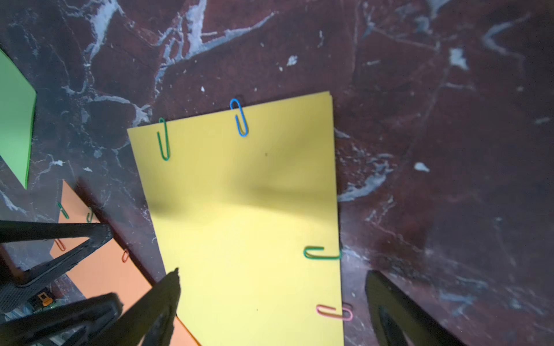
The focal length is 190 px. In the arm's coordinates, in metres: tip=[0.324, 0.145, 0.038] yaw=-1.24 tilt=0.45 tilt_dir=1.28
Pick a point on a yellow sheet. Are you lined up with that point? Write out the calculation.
Yellow sheet: at (245, 224)
Where the gripper would land: (290, 248)
Offset right in the image ≈ -0.031 m
Offset up in the image ≈ 0.009 m
Image right, in the arm's axes = (cos(yaw), sin(yaw)) = (cos(-1.24), sin(-1.24)) = (0.325, -0.946)
Image up, in the arm's axes = (-sin(yaw), cos(yaw)) = (0.946, 0.325)
Move = offset right × image right + offset up × image up = -0.031 × (0.325, -0.946) + 0.009 × (0.946, 0.325) = (-0.002, 0.032) m
Target = tip + move = (0.324, 0.145) + (-0.002, 0.032) = (0.322, 0.177) m
Length of the move = √((-0.002)² + 0.032²) = 0.032 m
Lined up (within 0.02 m)? 0.032 ≥ 0.02, so no
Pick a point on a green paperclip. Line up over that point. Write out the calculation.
Green paperclip: at (163, 139)
Where the gripper would land: (290, 248)
Offset right in the image ≈ -0.095 m
Offset up in the image ≈ 0.060 m
Image right, in the arm's axes = (cos(yaw), sin(yaw)) = (cos(-1.24), sin(-1.24)) = (0.325, -0.946)
Image up, in the arm's axes = (-sin(yaw), cos(yaw)) = (0.946, 0.325)
Move = offset right × image right + offset up × image up = -0.095 × (0.325, -0.946) + 0.060 × (0.946, 0.325) = (0.026, 0.109) m
Target = tip + move = (0.324, 0.145) + (0.026, 0.109) = (0.350, 0.254) m
Length of the move = √(0.026² + 0.109²) = 0.112 m
Lined up before moving (within 0.02 m)? 0.112 ≥ 0.02, so no
